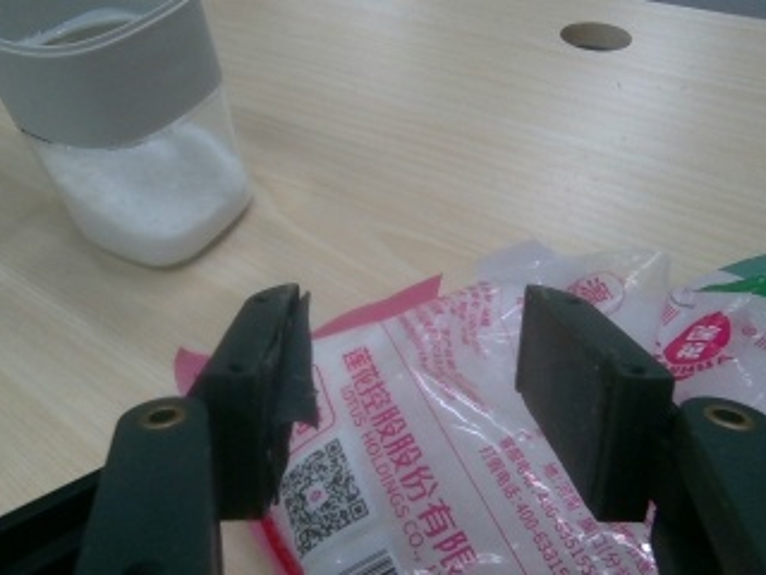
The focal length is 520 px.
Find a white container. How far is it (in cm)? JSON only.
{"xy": [101, 65], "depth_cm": 17.1}
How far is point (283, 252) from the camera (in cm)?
24.6
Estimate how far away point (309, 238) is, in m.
0.251
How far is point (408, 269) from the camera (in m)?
0.235
